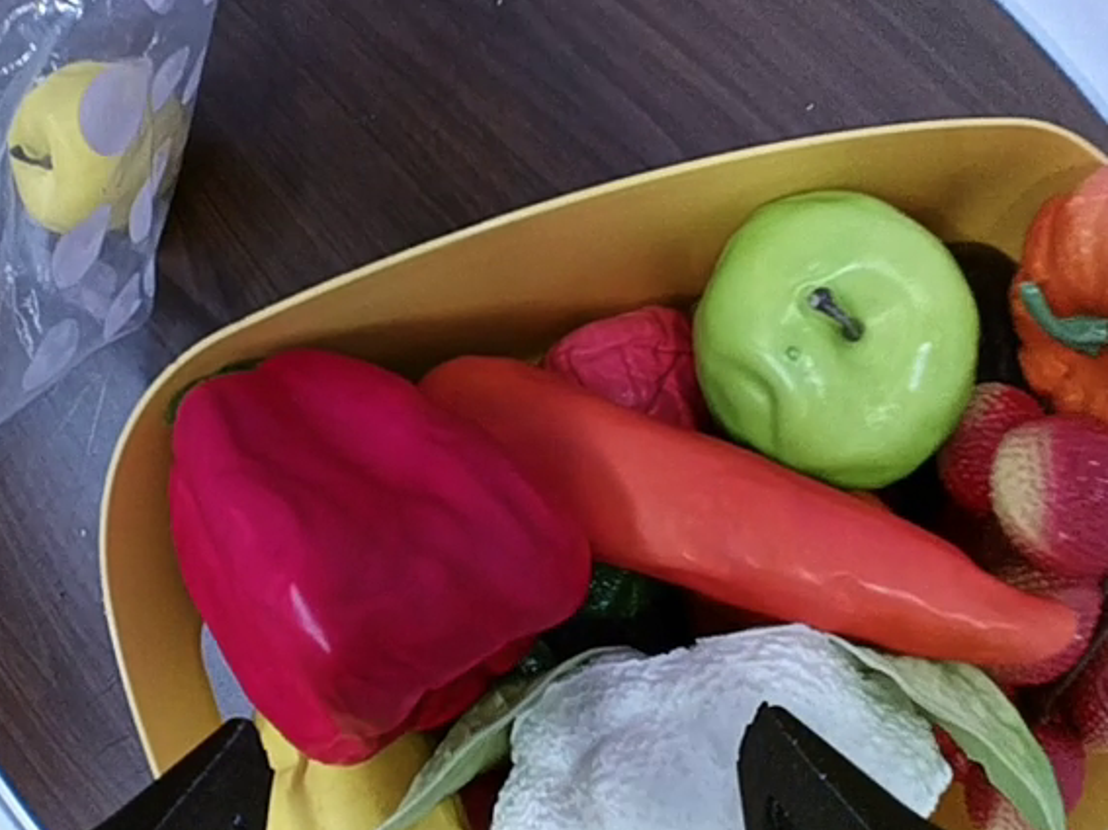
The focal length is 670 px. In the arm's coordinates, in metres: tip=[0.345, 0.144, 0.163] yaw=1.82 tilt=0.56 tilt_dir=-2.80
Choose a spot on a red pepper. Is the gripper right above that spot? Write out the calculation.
Red pepper: at (376, 563)
Spot straight below the gripper: (515, 677)
Error right in the picture: about -0.021 m
Error up in the picture: about 0.031 m
Picture right, in the arm's axes = (cos(yaw), sin(yaw)) = (cos(1.82), sin(1.82)) = (-0.247, 0.969)
Picture up, in the arm's axes = (-sin(yaw), cos(yaw)) = (-0.969, -0.247)
Move = error right * picture right + error up * picture up = -0.021 * (-0.247, 0.969) + 0.031 * (-0.969, -0.247) = (-0.025, -0.028) m
New position = tip + move = (0.345, 0.144) + (-0.025, -0.028) = (0.320, 0.116) m
Distance to move = sqrt((-0.025)^2 + (-0.028)^2) = 0.038 m
Lined up (within 0.02 m)? 0.038 >= 0.02, so no
